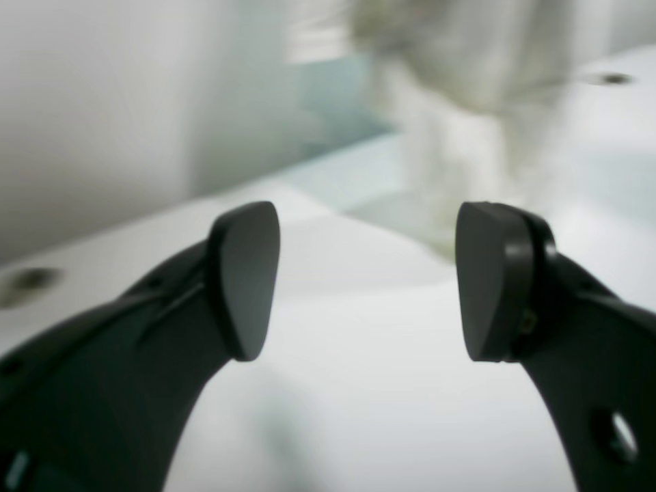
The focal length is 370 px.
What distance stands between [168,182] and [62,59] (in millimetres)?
183

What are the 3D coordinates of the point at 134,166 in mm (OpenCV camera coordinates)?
(-271, -113, 567)

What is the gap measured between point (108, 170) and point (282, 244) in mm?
308

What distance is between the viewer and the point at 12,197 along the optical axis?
1.812 feet

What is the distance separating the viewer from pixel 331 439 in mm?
242

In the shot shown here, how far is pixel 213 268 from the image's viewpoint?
0.282 feet

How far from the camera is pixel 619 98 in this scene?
0.49 metres

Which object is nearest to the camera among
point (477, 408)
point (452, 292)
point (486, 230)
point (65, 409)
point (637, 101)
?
point (65, 409)

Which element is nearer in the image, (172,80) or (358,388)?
(358,388)

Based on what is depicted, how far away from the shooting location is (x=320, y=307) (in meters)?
0.34

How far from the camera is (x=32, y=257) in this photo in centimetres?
56.0

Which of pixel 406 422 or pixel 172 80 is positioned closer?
pixel 406 422

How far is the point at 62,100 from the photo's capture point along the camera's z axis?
20.34 inches

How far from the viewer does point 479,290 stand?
88 millimetres

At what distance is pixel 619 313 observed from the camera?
0.06 m

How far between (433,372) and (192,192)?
47.3 centimetres

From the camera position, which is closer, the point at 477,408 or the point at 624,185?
the point at 477,408

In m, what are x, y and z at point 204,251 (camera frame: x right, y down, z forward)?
(-0.028, 0.001, 0.090)

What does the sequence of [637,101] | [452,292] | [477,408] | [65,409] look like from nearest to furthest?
1. [65,409]
2. [477,408]
3. [452,292]
4. [637,101]

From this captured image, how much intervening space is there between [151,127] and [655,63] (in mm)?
796

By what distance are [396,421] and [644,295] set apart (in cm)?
21.8

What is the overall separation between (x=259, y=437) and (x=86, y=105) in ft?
1.60

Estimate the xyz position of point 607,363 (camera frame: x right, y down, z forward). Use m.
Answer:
(0.050, 0.021, 0.060)
